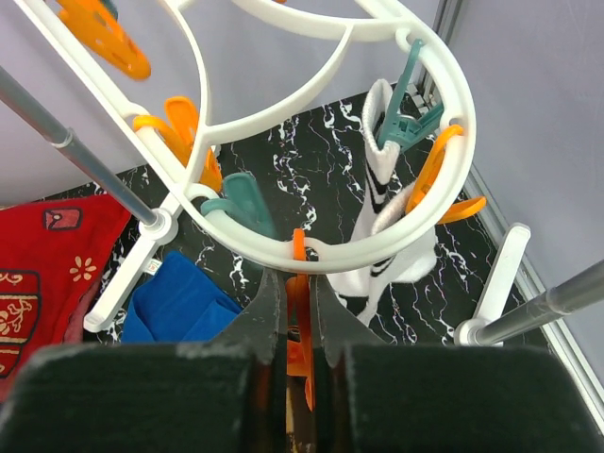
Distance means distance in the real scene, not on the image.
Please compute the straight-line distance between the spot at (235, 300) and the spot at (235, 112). Around 31.9 cm.
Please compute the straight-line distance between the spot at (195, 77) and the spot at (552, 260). Around 58.6 cm.
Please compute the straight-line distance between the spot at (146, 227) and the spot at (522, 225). Around 57.7 cm.
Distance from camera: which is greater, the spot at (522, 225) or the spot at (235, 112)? The spot at (235, 112) is further away.
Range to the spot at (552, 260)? Estimated at 52.9 cm.
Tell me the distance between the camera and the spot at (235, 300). Roughly 57.0 cm from the viewpoint.
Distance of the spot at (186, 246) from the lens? 61.2 cm from the camera.
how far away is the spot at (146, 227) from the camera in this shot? 58.7 cm from the camera.
